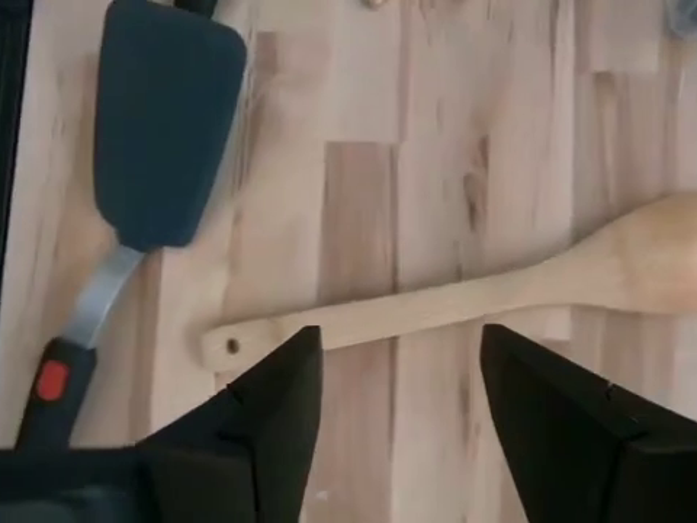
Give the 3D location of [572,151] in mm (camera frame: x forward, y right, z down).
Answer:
(240, 118, -57)

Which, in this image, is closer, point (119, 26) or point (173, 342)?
point (119, 26)

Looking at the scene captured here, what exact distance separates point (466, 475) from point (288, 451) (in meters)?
0.190

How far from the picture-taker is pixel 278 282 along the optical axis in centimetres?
25.0

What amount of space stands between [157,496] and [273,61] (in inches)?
10.24

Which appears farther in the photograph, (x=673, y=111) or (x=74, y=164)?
(x=74, y=164)

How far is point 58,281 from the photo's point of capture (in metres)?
0.263

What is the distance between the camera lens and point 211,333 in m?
0.248

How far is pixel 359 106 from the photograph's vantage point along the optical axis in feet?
0.832

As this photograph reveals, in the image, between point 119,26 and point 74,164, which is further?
point 74,164

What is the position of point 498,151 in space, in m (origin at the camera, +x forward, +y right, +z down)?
(0.244, 0.079, -0.058)

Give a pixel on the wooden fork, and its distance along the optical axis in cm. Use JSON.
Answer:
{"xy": [501, 291], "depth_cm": 23.5}

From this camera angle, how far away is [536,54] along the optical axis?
246 mm

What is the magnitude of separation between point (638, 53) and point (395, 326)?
193mm

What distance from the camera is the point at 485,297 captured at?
0.236 metres

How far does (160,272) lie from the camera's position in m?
0.258

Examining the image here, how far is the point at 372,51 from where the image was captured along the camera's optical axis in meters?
0.255

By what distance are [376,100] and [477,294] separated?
0.116 m
